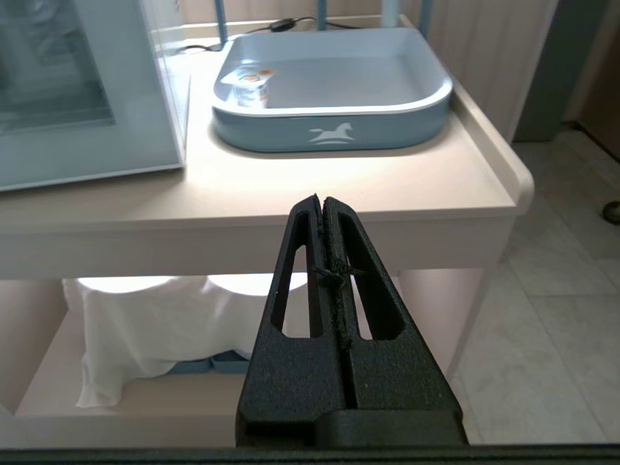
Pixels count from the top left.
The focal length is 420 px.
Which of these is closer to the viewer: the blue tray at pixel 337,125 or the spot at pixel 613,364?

blue tray at pixel 337,125

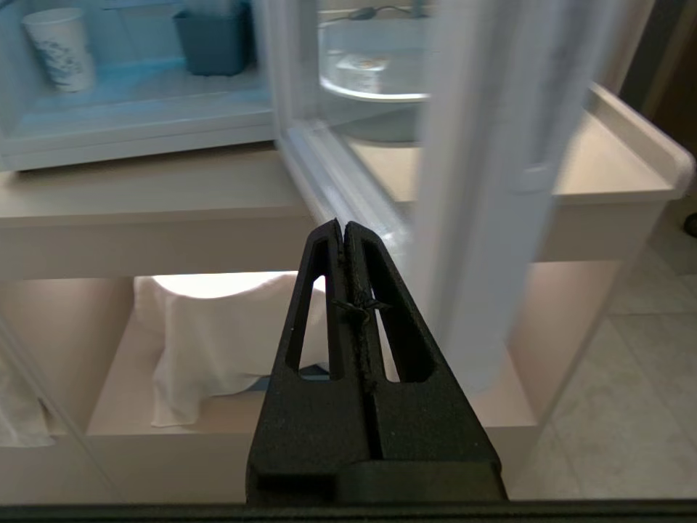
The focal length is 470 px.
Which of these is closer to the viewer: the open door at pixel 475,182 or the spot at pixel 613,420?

open door at pixel 475,182

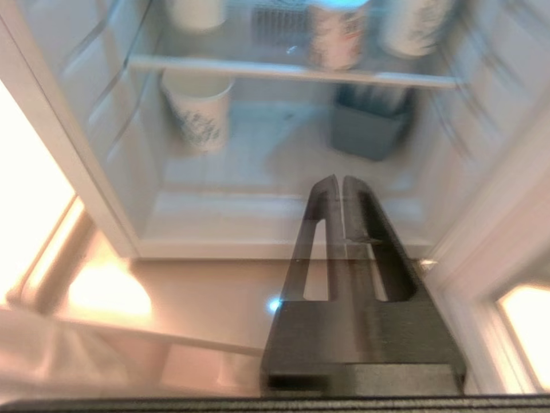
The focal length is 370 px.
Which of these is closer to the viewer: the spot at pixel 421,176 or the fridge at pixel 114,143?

fridge at pixel 114,143

